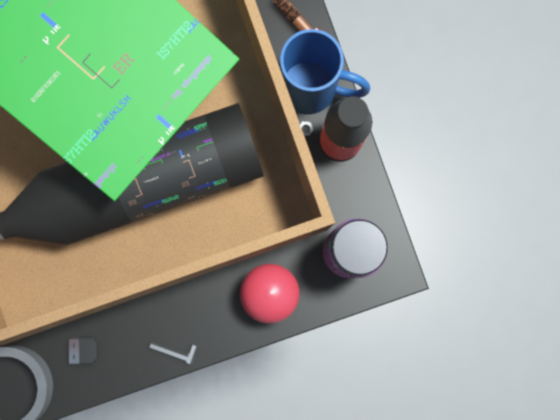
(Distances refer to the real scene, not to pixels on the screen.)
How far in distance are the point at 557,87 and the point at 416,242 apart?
526 millimetres

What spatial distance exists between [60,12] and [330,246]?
35.2cm

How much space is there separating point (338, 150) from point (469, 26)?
1.19 m

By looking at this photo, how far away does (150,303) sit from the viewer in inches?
34.07

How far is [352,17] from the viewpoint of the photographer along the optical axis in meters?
1.85

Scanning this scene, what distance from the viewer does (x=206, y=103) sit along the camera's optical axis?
88.5cm

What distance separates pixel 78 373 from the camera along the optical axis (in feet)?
2.81

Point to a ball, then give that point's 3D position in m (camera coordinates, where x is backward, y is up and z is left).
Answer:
(269, 293), at (-0.800, -0.090, 0.011)

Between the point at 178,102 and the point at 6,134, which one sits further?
the point at 6,134

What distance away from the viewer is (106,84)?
2.373ft

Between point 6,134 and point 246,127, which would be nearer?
point 246,127

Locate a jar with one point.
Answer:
[355,248]

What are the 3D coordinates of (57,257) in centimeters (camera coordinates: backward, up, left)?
(-86.7, -5.6, 26.1)

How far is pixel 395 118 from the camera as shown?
183.1 cm

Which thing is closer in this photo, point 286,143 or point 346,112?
point 346,112

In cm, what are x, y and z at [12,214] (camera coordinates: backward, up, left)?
(-80.5, -0.5, 29.1)

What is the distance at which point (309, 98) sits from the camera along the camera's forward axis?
31.77 inches

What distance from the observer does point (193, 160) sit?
79.0cm

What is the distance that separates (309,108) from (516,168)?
1.11 meters
